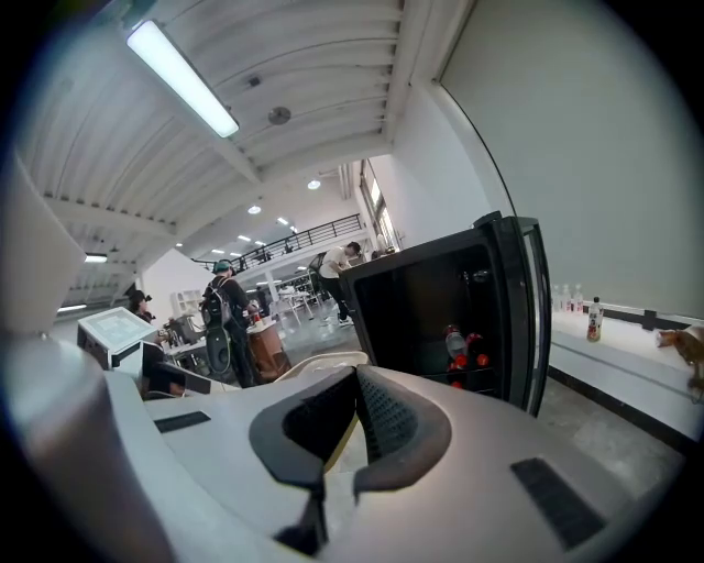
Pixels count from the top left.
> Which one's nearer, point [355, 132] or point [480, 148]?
point [480, 148]
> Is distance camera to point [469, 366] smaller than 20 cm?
no
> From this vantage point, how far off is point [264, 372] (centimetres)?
211.0 cm
